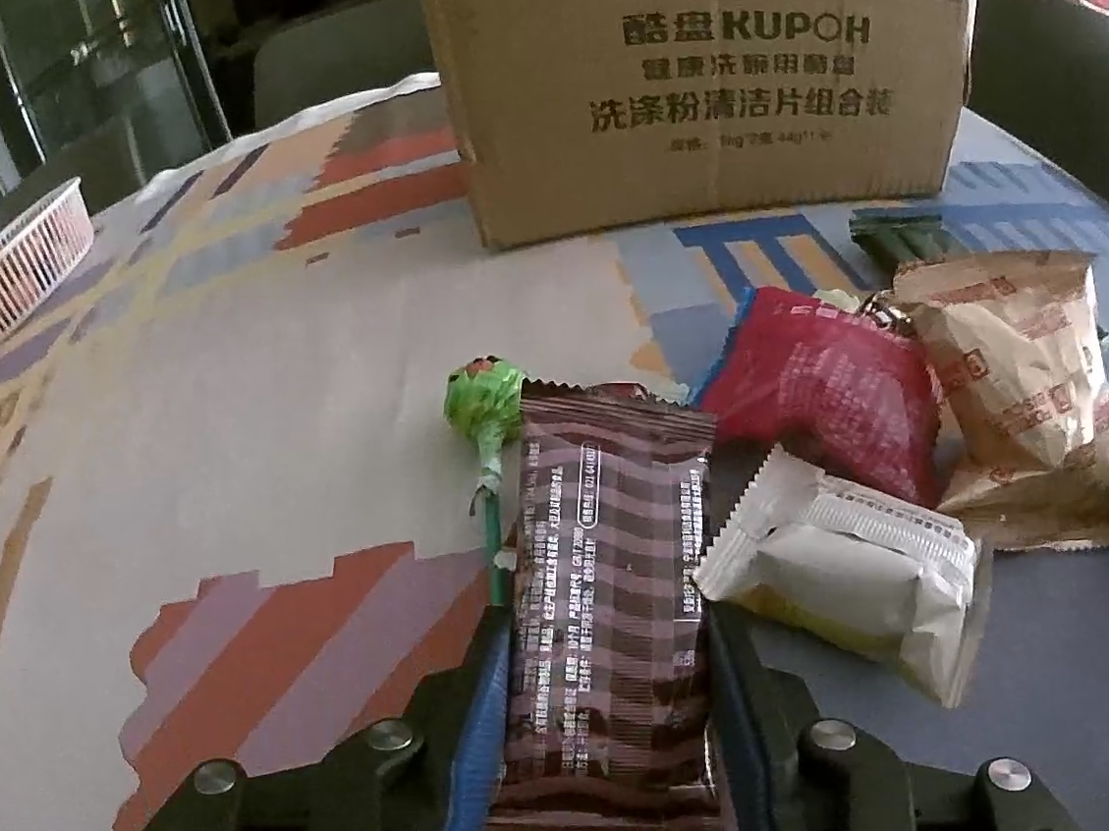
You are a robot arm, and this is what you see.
the brown striped snack packet at pixel (608, 682) aperture needed ... 36 mm
the white wrapper at pixel (843, 562) → the cardboard box at pixel (641, 47) length ... 187 mm
